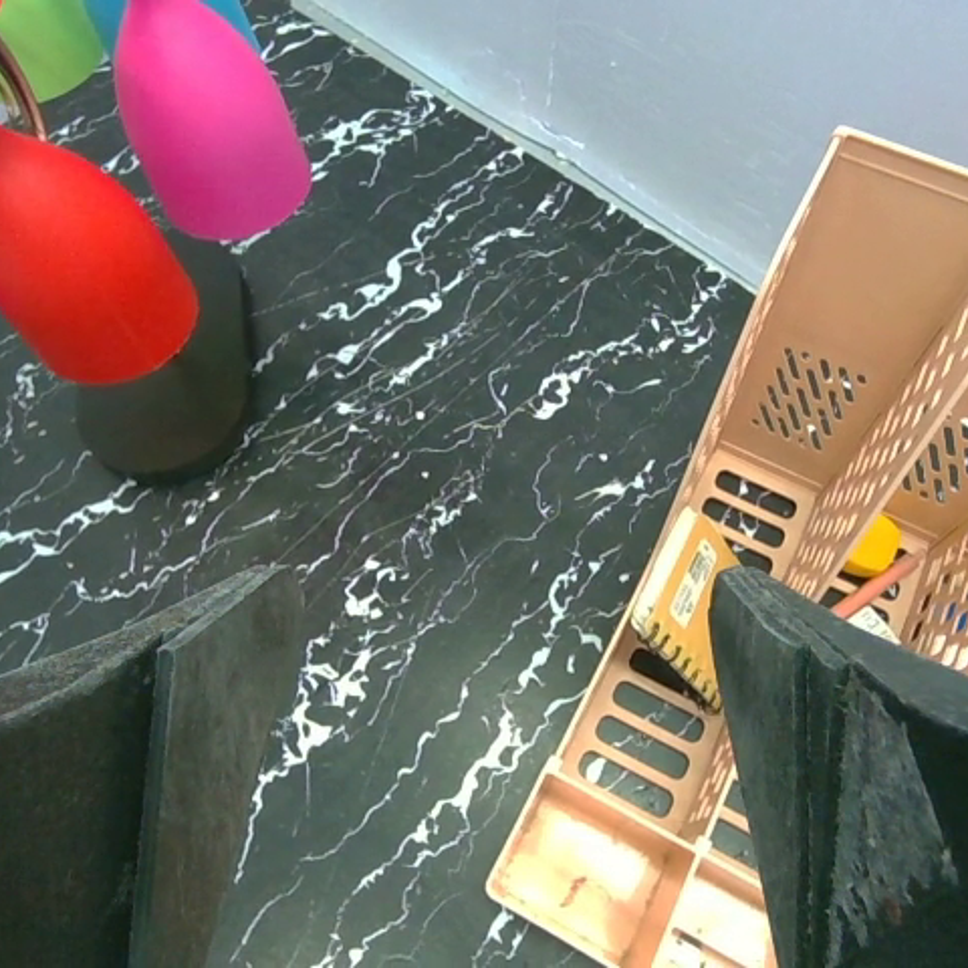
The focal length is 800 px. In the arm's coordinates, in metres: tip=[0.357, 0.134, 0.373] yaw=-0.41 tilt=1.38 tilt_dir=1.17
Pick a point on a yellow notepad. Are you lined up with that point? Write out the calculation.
Yellow notepad: pixel (670, 610)
Spot straight below the gripper: (520, 810)
Error right in the picture ≈ 0.082 m
Error up in the picture ≈ 0.092 m
Picture right, in the arm's axes = (cos(yaw), sin(yaw)) = (cos(-0.41), sin(-0.41)) = (0.917, -0.399)
Picture up, in the arm's axes = (-sin(yaw), cos(yaw)) = (0.399, 0.917)
Move = error right × picture right + error up × picture up = 0.082 × (0.917, -0.399) + 0.092 × (0.399, 0.917) = (0.112, 0.052) m
Target = tip + move = (0.357, 0.134) + (0.112, 0.052) = (0.469, 0.186) m
Length of the move = √(0.112² + 0.052²) = 0.123 m
Lined up (within 0.02 m)? 0.123 ≥ 0.02, so no
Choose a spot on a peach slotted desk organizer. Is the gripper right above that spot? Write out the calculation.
Peach slotted desk organizer: pixel (956, 364)
Spot straight below the gripper: (520, 810)
Error right in the picture ≈ 0.175 m
Error up in the picture ≈ 0.135 m
Picture right, in the arm's axes = (cos(yaw), sin(yaw)) = (cos(-0.41), sin(-0.41)) = (0.917, -0.399)
Picture up, in the arm's axes = (-sin(yaw), cos(yaw)) = (0.399, 0.917)
Move = error right × picture right + error up × picture up = 0.175 × (0.917, -0.399) + 0.135 × (0.399, 0.917) = (0.214, 0.054) m
Target = tip + move = (0.357, 0.134) + (0.214, 0.054) = (0.571, 0.188) m
Length of the move = √(0.214² + 0.054²) = 0.221 m
Lined up (within 0.02 m)? 0.221 ≥ 0.02, so no
